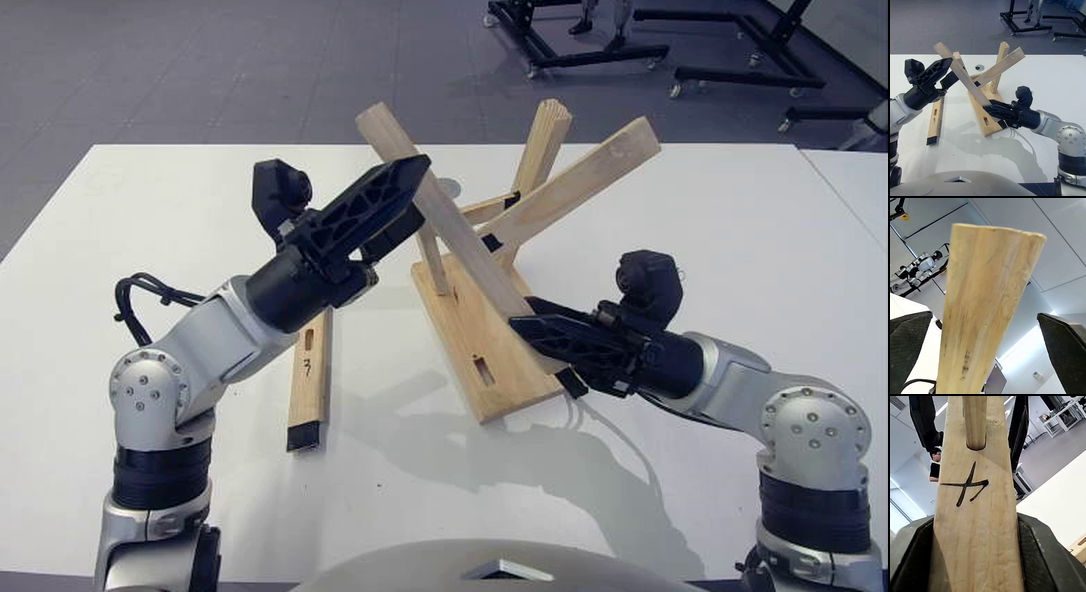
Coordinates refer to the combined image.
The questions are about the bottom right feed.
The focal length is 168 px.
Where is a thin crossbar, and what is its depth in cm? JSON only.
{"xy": [973, 406], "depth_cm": 8.3}
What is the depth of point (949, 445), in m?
0.106
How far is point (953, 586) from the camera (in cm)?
7.1
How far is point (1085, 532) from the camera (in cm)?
35.2
